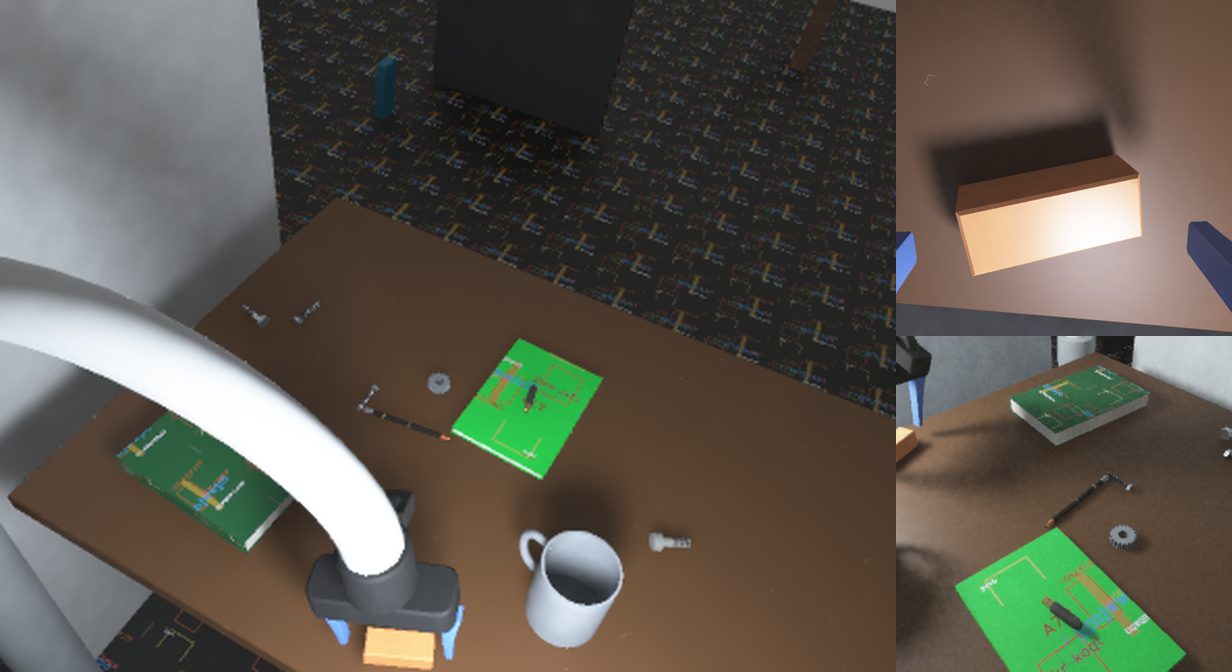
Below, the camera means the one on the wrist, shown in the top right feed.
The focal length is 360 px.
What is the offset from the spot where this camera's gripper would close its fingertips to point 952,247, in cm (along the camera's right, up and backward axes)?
(-4.7, -0.8, -2.6)

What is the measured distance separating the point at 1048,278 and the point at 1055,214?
0.191 feet

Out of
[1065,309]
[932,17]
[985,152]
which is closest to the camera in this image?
[932,17]

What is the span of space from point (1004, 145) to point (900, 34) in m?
0.06

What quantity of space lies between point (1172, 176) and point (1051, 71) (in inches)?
3.16

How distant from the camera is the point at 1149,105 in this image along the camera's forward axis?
0.16m

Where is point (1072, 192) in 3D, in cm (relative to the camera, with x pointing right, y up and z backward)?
(0.3, -0.9, -13.8)

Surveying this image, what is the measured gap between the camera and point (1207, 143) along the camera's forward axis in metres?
0.18

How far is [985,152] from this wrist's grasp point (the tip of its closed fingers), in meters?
0.05

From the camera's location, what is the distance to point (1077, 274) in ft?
0.61

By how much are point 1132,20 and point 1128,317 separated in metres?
0.16

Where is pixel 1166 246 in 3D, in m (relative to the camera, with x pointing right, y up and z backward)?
(0.055, -0.042, -0.193)

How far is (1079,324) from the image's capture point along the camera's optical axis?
0.46m

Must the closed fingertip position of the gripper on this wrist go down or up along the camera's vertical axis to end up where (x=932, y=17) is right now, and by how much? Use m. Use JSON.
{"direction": "up", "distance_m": 0.085}

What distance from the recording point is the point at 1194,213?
190 mm

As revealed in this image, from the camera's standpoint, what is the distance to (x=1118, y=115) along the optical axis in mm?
161

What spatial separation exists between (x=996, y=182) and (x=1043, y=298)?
7.3 cm

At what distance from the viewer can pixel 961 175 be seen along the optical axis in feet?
0.51

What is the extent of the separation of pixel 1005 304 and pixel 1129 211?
0.279ft

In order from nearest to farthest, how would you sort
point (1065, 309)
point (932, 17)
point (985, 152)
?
1. point (932, 17)
2. point (985, 152)
3. point (1065, 309)

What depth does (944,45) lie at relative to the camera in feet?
0.45

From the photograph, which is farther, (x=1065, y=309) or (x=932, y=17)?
(x=1065, y=309)

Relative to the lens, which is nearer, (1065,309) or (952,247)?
(952,247)

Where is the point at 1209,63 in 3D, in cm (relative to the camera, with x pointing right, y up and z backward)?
(6.6, 4.7, -16.3)

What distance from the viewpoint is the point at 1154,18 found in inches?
5.92
